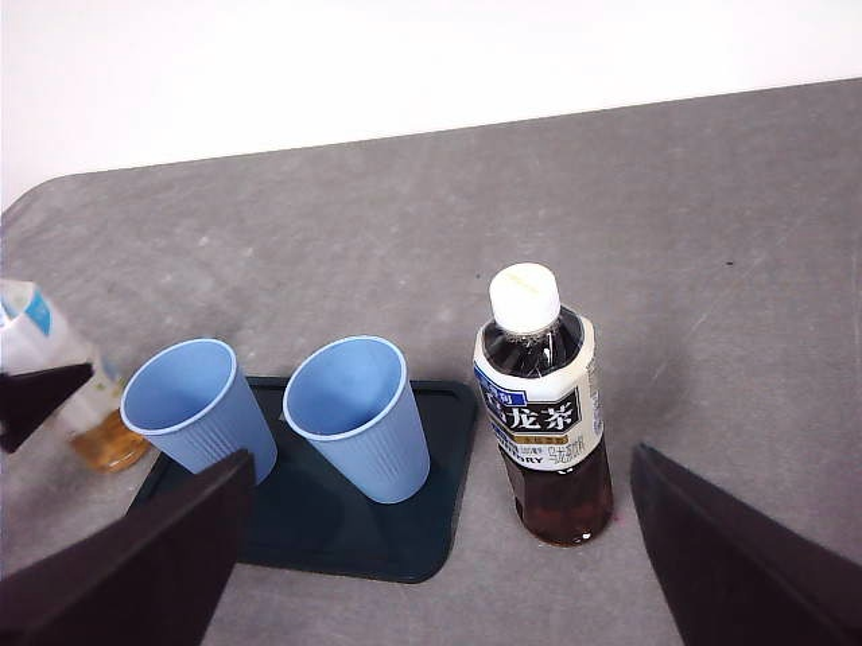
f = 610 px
the white cap located at [525, 296] broader than 1cm
(Y/N) Y.
Does a 13cm opening suffice to grasp the dark tea bottle located at [534, 360] across its width? (Y/N) Y.
Estimate the distance between the camera and the dark tea bottle located at [534, 360]. The camera is 28.0cm from the dark tea bottle located at [534, 360].
Please tell me the depth of the white cap located at [525, 296] as seen from the camera. Maybe 26.8cm.
